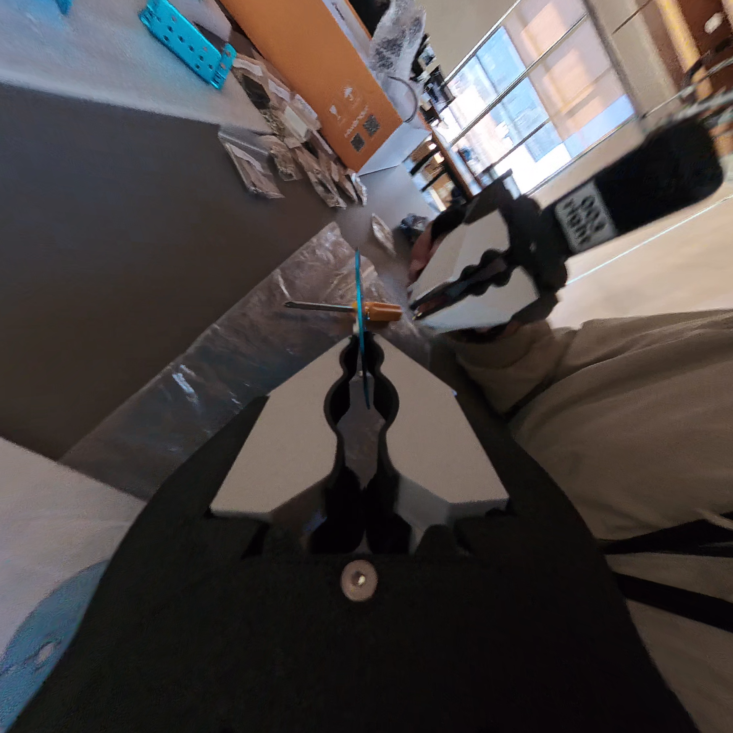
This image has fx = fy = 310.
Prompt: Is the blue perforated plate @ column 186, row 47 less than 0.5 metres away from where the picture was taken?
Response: Yes.

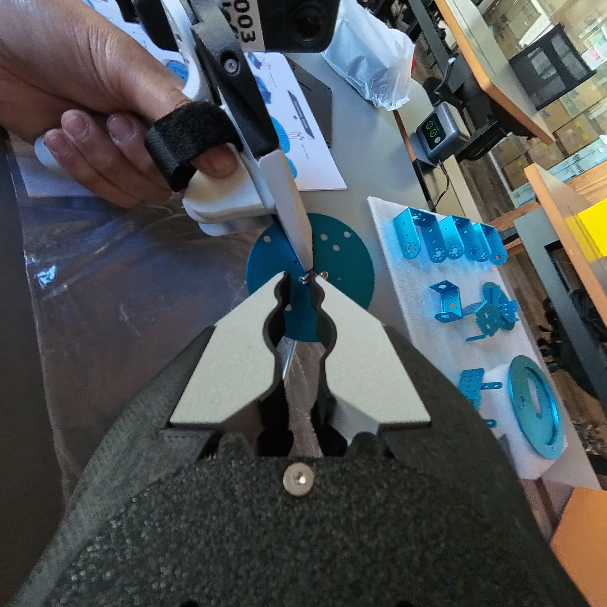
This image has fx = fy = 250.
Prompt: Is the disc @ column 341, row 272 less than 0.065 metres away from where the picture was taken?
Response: No.

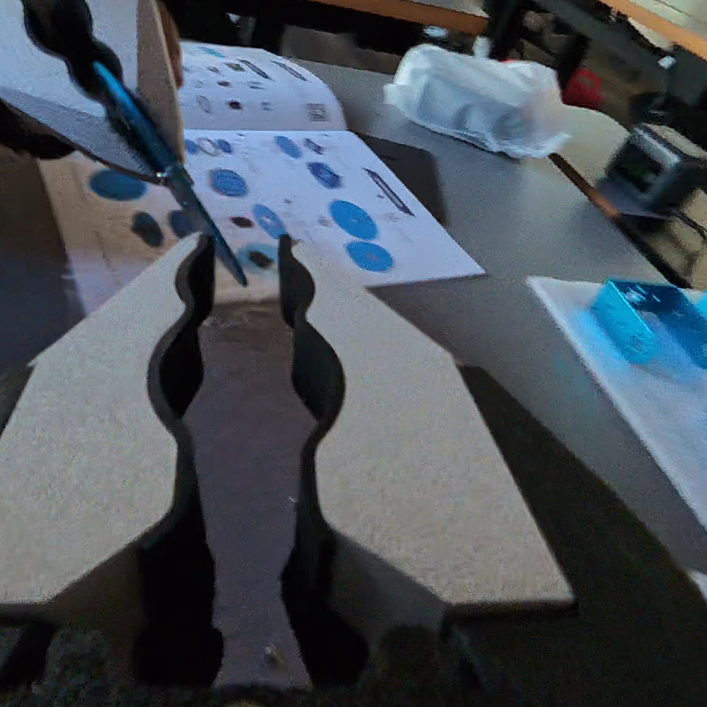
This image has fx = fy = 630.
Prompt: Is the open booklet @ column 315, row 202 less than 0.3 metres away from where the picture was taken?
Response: No.

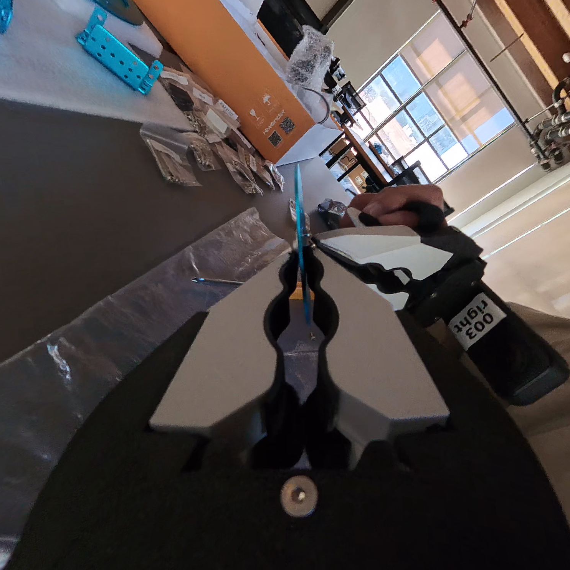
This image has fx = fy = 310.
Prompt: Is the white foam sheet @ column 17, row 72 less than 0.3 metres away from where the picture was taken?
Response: Yes.

